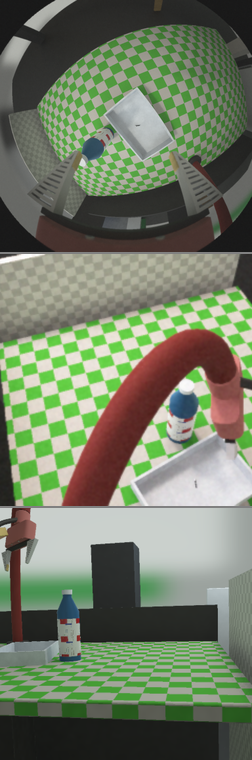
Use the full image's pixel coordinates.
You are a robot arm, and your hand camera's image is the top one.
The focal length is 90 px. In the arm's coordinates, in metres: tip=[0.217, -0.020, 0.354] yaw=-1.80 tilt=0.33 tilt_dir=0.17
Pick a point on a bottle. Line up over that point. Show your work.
Bottle: pixel (96, 145)
Going straight down, the gripper lands at: (135, 116)
Offset right in the picture ≈ -0.098 m
Offset up in the picture ≈ -0.061 m
Picture right, in the arm's axes = (cos(yaw), sin(yaw)) = (cos(-1.80), sin(-1.80)) = (-0.227, -0.974)
Picture up, in the arm's axes = (-sin(yaw), cos(yaw)) = (0.974, -0.227)
Move = offset right · picture right + offset up · picture up = -0.098 · (-0.227, -0.974) + (-0.061) · (0.974, -0.227) = (-0.037, 0.109) m
Target = tip + move = (0.217, -0.020) + (-0.037, 0.109) = (0.180, 0.089) m
Length of the move = √((-0.037)² + 0.109²) = 0.115 m
Already lined up (within 0.02 m)? 0.115 ≥ 0.02, so no
